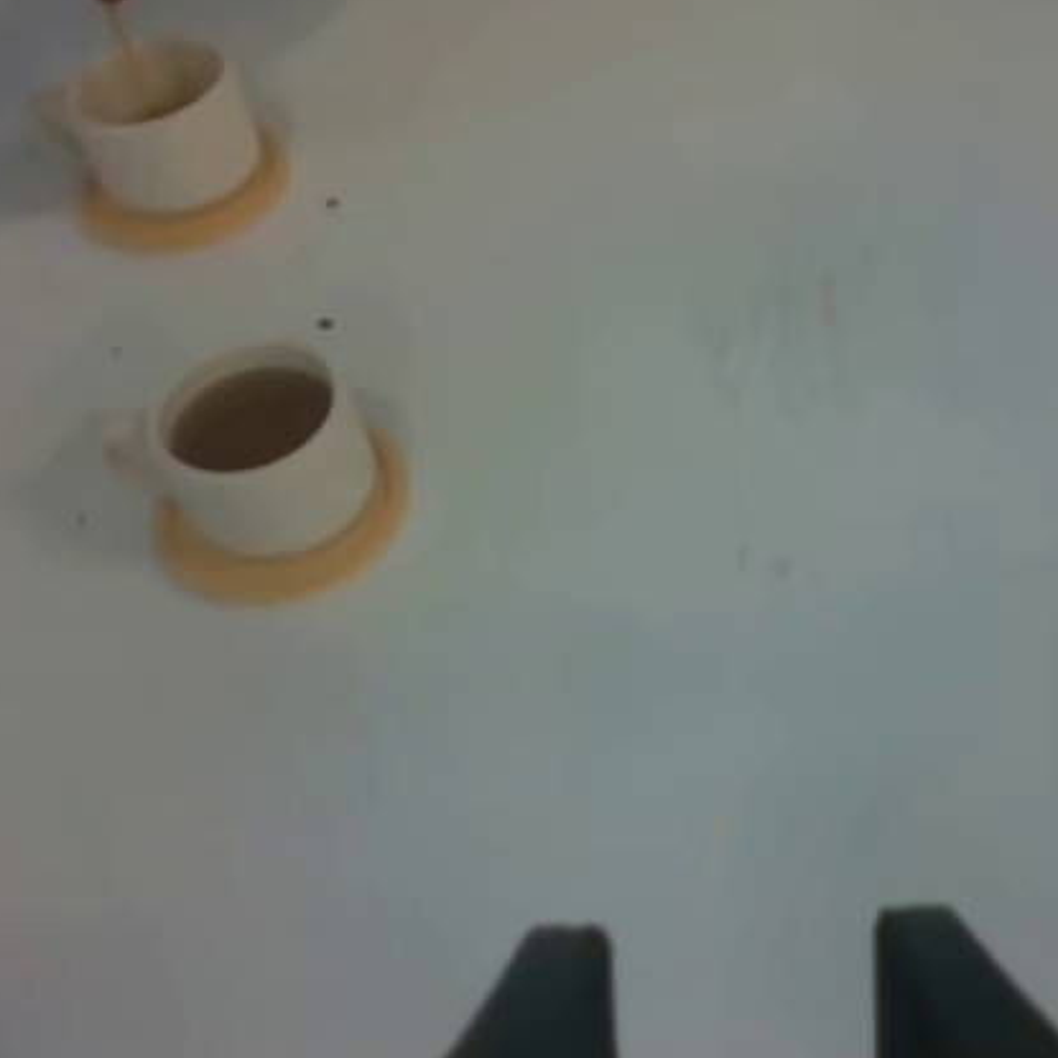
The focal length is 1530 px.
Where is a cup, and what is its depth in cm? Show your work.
Location: (256, 439)
Edges: (196, 369), (302, 553)
Size in pixels = √((302 − 196)² + (553 − 369)²) = 212 px
Physical size ≈ 6.4 cm
Distance = focal length × physical size ÷ size in pixels = 1530 × 6.4 ÷ 212 = 46.2 cm
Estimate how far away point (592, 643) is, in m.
0.45
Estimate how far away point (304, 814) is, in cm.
42.1
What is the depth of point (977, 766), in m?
0.41
